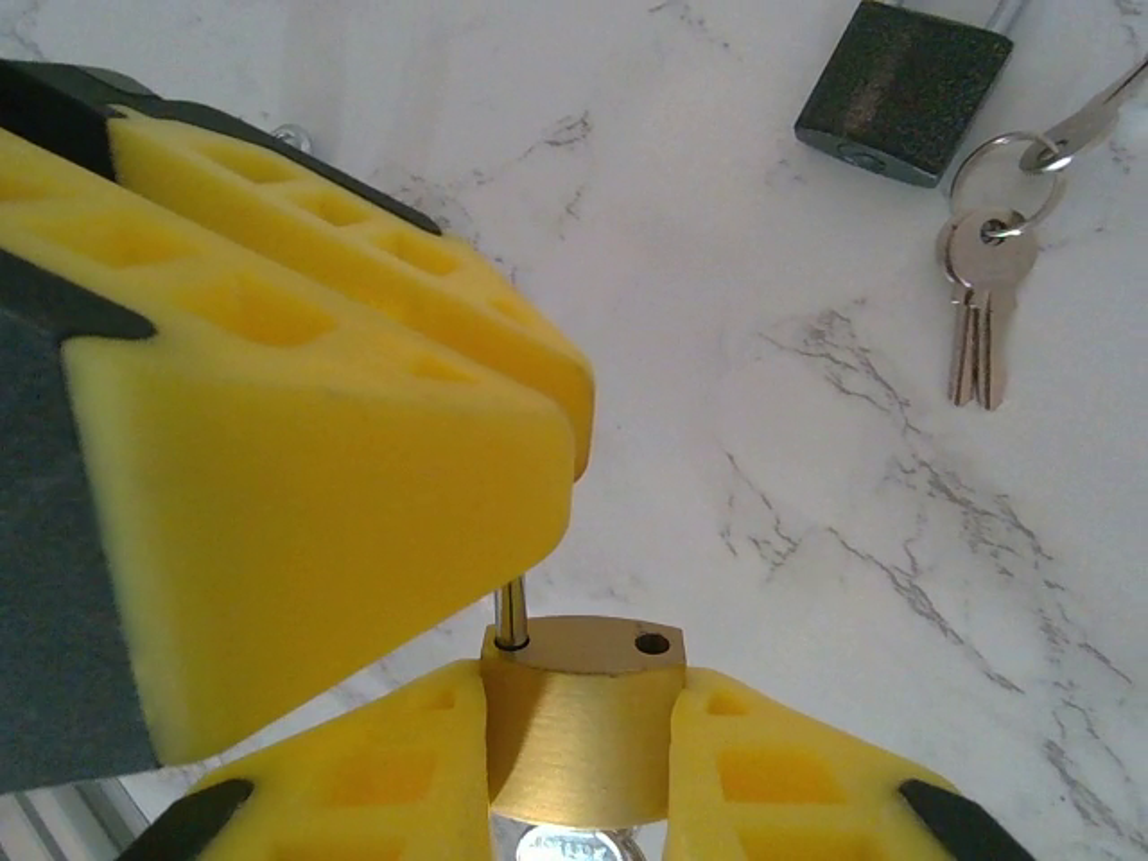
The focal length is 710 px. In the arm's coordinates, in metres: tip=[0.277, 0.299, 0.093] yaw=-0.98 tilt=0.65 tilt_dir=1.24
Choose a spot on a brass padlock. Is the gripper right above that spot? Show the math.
Brass padlock: at (576, 702)
Spot straight below the gripper: (578, 708)
Offset right in the picture ≈ 0.004 m
Offset up in the picture ≈ 0.004 m
Picture right, in the arm's axes = (cos(yaw), sin(yaw)) = (cos(-0.98), sin(-0.98)) = (0.557, -0.830)
Picture up, in the arm's axes = (-sin(yaw), cos(yaw)) = (0.830, 0.557)
Move = offset right · picture right + offset up · picture up = 0.004 · (0.557, -0.830) + 0.004 · (0.830, 0.557) = (0.006, -0.001) m
New position = tip + move = (0.277, 0.299) + (0.006, -0.001) = (0.283, 0.298) m
Distance to move = √(0.006² + (-0.001)²) = 0.006 m
Lined up (within 0.02 m)? 0.006 < 0.02, so yes
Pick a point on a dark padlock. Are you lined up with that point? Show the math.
Dark padlock: at (903, 90)
Spot straight below the gripper: (578, 708)
Offset right in the picture ≈ 0.041 m
Offset up in the picture ≈ 0.108 m
Picture right, in the arm's axes = (cos(yaw), sin(yaw)) = (cos(-0.98), sin(-0.98)) = (0.557, -0.830)
Picture up, in the arm's axes = (-sin(yaw), cos(yaw)) = (0.830, 0.557)
Move = offset right · picture right + offset up · picture up = 0.041 · (0.557, -0.830) + 0.108 · (0.830, 0.557) = (0.112, 0.026) m
New position = tip + move = (0.277, 0.299) + (0.112, 0.026) = (0.389, 0.325) m
Distance to move = √(0.112² + 0.026²) = 0.115 m
Lined up (within 0.02 m)? 0.115 ≥ 0.02, so no
